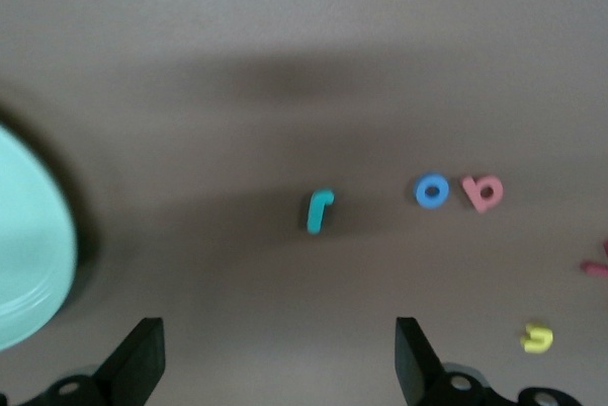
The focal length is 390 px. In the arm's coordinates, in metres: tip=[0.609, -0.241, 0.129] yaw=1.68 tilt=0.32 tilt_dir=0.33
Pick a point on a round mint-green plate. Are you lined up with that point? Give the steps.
Round mint-green plate: at (26, 231)
Spot straight below the gripper: (277, 195)
Error right in the picture ≈ -0.175 m
Error up in the picture ≈ -0.016 m
Picture right, in the arm's axes = (cos(yaw), sin(yaw)) = (cos(1.68), sin(1.68)) = (-0.109, 0.994)
Picture up, in the arm's axes = (-sin(yaw), cos(yaw)) = (-0.994, -0.109)
Move = error right × picture right + error up × picture up = -0.175 × (-0.109, 0.994) + (-0.016) × (-0.994, -0.109) = (0.035, -0.172) m
Target = tip + move = (0.609, -0.241) + (0.035, -0.172) = (0.644, -0.413) m
Distance to move = √(0.035² + (-0.172)²) = 0.176 m
Lined up (within 0.02 m)? 0.176 ≥ 0.02, so no
